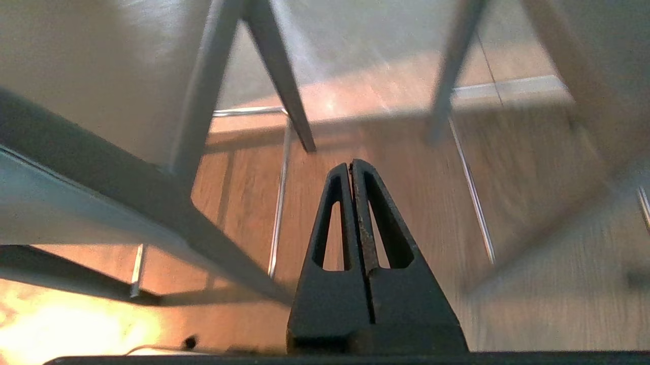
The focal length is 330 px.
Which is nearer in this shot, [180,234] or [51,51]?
[180,234]

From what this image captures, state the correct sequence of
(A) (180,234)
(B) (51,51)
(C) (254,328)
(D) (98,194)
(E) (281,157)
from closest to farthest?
1. (D) (98,194)
2. (A) (180,234)
3. (B) (51,51)
4. (C) (254,328)
5. (E) (281,157)

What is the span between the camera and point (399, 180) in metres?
0.87

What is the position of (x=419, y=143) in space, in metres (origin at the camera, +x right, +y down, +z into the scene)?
(0.252, -0.110, 0.909)

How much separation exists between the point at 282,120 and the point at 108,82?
0.69 m

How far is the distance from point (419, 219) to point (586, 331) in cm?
40.8

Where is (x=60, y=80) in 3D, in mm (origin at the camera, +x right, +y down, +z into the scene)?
(-268, -102, 320)

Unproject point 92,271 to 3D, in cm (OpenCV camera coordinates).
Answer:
(-43.3, 16.3, 58.7)

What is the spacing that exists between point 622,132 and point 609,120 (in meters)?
0.02

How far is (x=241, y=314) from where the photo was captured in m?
0.77

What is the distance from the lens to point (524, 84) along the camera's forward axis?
94.5 cm

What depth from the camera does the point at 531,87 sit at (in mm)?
941

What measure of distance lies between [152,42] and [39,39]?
13.2 centimetres

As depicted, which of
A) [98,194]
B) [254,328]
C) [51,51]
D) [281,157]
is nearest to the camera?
[98,194]

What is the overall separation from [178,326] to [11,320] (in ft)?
1.51

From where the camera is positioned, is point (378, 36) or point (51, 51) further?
point (378, 36)

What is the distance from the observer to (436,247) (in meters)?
0.78

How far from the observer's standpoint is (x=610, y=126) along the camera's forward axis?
244 mm

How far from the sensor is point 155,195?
0.24 m

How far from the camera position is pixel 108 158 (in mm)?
201

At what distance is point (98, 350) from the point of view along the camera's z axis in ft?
2.54

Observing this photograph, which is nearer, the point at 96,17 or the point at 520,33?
the point at 96,17

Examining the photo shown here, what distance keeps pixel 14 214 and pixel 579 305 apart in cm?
92.0
